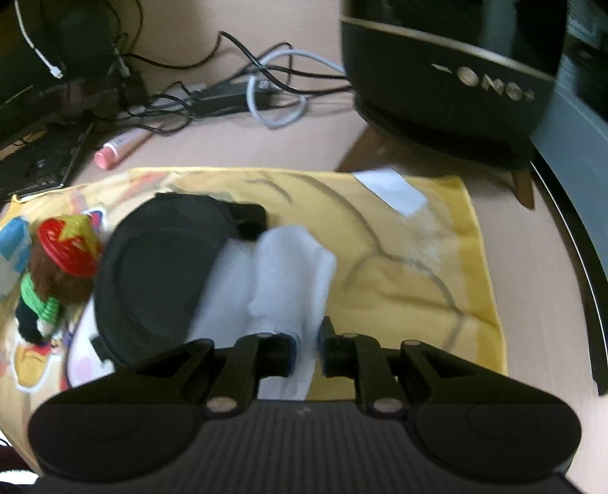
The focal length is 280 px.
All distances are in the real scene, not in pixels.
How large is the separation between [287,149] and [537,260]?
274mm

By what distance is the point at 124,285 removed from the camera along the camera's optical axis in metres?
0.161

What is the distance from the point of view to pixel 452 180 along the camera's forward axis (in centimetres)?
23.0

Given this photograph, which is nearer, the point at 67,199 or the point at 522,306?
the point at 522,306

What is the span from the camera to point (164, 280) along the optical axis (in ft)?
0.534

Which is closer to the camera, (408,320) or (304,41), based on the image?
(408,320)

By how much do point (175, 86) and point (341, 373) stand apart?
0.480 meters

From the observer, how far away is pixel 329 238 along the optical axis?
209mm

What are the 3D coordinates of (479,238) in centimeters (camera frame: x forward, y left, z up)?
(20.0, -14.4, 1.4)

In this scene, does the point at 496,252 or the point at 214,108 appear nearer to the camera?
the point at 496,252

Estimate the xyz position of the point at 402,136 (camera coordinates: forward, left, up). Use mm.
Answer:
(197, -77, 92)

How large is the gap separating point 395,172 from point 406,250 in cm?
8.6

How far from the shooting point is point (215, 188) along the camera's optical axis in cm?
25.3

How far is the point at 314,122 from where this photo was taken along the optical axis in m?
0.324

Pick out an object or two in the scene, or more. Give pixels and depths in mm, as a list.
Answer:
- white wipe [281, 274]: 139 mm
- red hat [58, 245]: 151 mm
- black oval container [160, 266]: 166 mm
- yellow cloth [399, 266]: 191 mm
- large black appliance [456, 76]: 130 mm
- pink-capped tube [114, 148]: 295 mm

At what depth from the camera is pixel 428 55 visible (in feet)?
0.427

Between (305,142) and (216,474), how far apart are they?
0.309 metres

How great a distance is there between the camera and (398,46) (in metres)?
0.139
